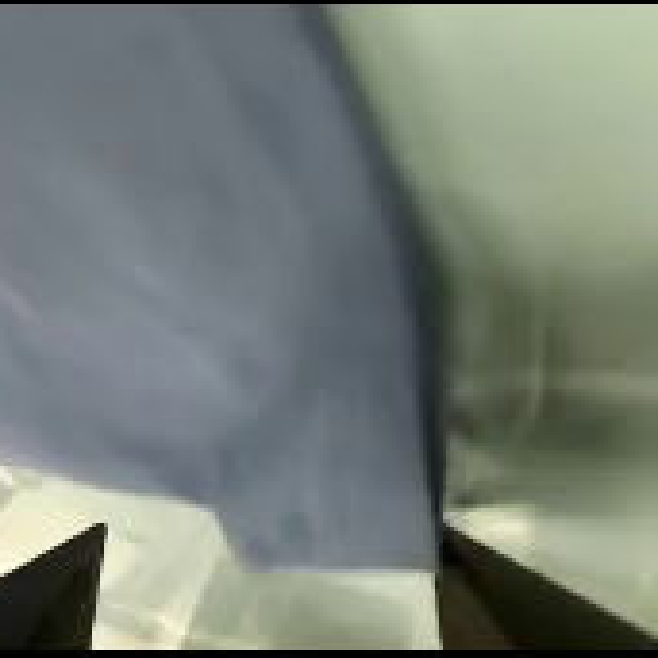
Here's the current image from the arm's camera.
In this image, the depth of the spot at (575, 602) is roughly 15 cm.
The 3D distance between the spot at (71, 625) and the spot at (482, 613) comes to 8 cm.
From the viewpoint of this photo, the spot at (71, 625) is 16 cm away.
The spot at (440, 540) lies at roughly 19 cm from the camera.
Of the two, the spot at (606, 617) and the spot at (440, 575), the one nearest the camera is the spot at (606, 617).
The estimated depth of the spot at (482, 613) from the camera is 16 cm.
